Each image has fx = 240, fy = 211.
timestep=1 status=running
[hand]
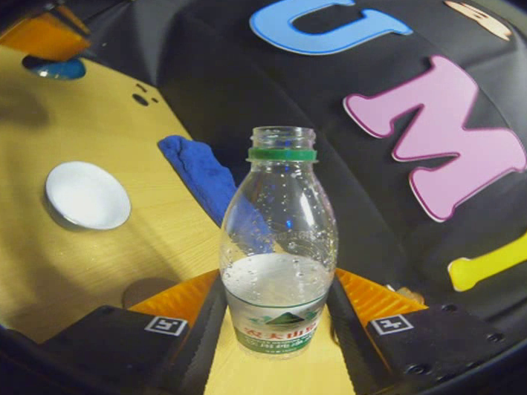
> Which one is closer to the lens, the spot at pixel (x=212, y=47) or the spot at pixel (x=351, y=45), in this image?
The spot at pixel (x=351, y=45)
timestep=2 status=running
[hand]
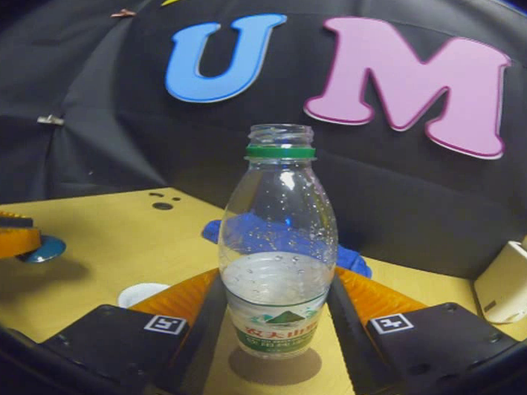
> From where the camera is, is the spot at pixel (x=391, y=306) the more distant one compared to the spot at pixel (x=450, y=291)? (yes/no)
No
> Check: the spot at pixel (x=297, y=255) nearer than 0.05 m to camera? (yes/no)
No
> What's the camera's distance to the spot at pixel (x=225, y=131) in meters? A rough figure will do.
0.52 m
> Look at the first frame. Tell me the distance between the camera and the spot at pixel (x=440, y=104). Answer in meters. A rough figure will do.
0.34 m
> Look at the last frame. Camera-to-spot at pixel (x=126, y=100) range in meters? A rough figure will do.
0.51 m
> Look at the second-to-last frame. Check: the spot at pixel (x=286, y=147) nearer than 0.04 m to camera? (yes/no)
No
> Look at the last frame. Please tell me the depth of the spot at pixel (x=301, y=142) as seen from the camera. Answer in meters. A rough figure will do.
0.10 m
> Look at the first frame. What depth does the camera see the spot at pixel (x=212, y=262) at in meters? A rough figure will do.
0.32 m
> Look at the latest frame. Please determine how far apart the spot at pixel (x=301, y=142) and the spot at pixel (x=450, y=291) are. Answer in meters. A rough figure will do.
0.48 m
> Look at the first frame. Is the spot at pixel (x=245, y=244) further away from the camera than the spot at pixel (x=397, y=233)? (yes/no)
No
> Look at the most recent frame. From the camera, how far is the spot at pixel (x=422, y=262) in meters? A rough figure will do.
0.40 m
